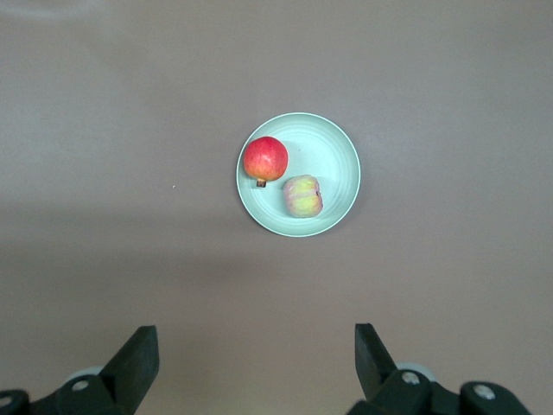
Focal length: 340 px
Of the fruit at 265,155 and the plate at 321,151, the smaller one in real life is the fruit.
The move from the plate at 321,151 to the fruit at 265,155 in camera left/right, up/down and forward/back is 0.102 meters left, 0.015 meters down and 0.055 meters back.
